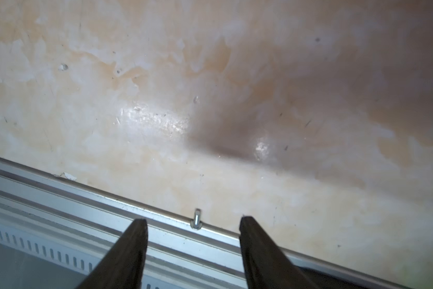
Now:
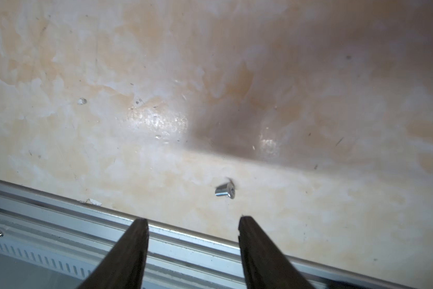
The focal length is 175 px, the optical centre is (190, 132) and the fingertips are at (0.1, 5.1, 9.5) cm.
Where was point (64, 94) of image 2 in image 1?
[45, 58]
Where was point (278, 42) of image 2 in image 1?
[255, 20]
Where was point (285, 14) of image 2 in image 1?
out of view
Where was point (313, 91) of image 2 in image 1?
[285, 70]
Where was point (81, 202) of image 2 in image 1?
[56, 176]
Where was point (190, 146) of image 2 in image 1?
[168, 121]
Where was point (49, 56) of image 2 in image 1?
[32, 17]
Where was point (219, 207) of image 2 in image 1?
[193, 186]
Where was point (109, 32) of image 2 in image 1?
out of view
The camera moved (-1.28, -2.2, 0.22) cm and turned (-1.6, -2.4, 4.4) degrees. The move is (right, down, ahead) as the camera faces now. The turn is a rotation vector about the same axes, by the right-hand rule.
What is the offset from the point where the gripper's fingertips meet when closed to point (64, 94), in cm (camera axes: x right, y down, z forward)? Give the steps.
Same point in image 1: (45, 58)
Lens distortion: small, but non-square pixels can throw off triangulation
Depth by eye ≈ 14.6 cm
Right of the camera ≈ -10.5 cm
Down from the camera ≈ -3.0 cm
From the fingertips = (right, down, depth) - fingertips = (-10.5, -3.0, 14.6) - (0.1, 5.1, 9.5) = (-10.6, -8.1, 5.1) cm
Would closing now pinch that exact spot? no
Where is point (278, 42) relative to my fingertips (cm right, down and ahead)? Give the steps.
Same point in image 1: (255, 20)
Lens distortion: small
Without the rotation = (255, 20) rotated by (1.6, 2.4, -4.4) degrees = (255, 6)
Shift in y = 6 - 42 = -36 px
Pixels from centre = 6 - 132 = -126 px
Depth = (focal length * move down - pixels from centre * move ahead) / shift = (175 * (-2.2) - (-126) * 0.22) / (-36) = (-385 - (-27.72)) / (-36) = -357.28 / (-36) = 9.9 cm
Right of the camera ≈ 5.0 cm
Down from the camera ≈ -4.7 cm
From the fingertips = (right, down, depth) - fingertips = (5.0, -4.7, 9.9) - (0.1, 5.1, 9.5) = (4.9, -9.8, 0.4) cm
Would closing now pinch that exact spot? no
